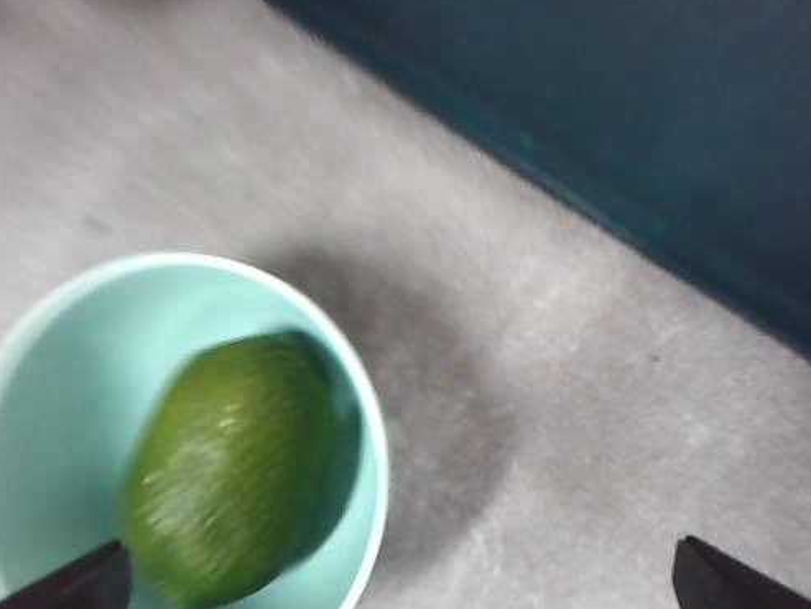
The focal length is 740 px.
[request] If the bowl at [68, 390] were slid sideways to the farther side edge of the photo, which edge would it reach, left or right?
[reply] Right.
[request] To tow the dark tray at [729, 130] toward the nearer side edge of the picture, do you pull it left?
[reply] No.
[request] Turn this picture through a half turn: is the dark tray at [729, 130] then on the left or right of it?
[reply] Left.
